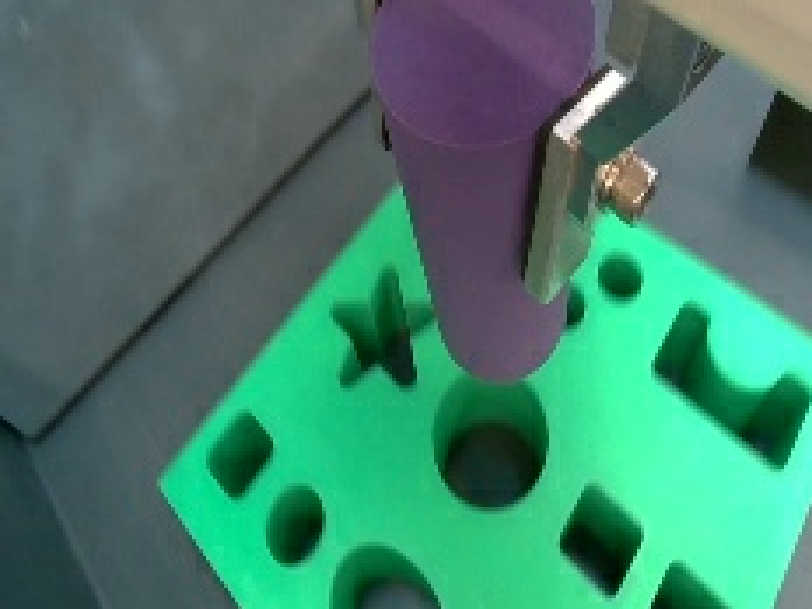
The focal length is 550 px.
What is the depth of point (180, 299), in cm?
36.1
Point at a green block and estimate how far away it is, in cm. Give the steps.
Pixel: (677, 442)
Edges: (234, 389), (775, 590)
Apparent span = √((775 - 234)² + (590 - 389)²) = 577 px
Real span ≈ 24.5 cm
Distance from the camera = focal length · real span / apparent span = 550 · 24.5 / 577 = 23.4 cm
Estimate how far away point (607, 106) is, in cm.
10.3
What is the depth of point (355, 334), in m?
0.301
